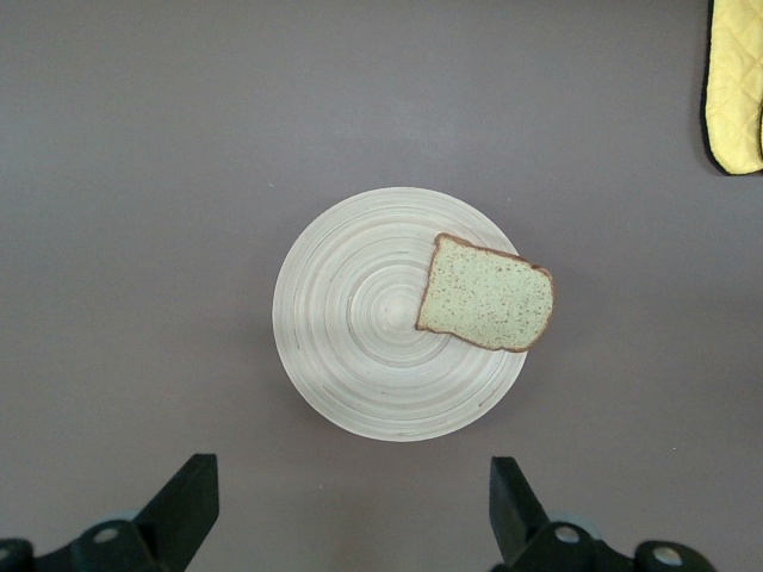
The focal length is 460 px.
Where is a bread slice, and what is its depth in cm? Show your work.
Pixel: (489, 298)
Endpoints: (428, 280), (550, 314)
Span in the image = sqrt((550 - 428)^2 + (314 - 280)^2) = 127 px
True span: about 13.8 cm
Distance from the camera = focal length * true span / span in the image = 460 * 13.8 / 127 = 50.0 cm
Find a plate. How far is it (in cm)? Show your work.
Pixel: (388, 380)
Endpoints: (386, 188), (407, 440)
Span in the image = sqrt((407 - 386)^2 + (440 - 188)^2) = 253 px
True span: about 29.7 cm
Distance from the camera = focal length * true span / span in the image = 460 * 29.7 / 253 = 54.0 cm
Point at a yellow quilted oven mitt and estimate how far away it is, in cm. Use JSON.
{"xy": [734, 74], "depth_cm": 50.3}
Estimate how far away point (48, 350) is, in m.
0.582
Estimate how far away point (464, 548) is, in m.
0.611
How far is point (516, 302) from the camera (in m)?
0.506
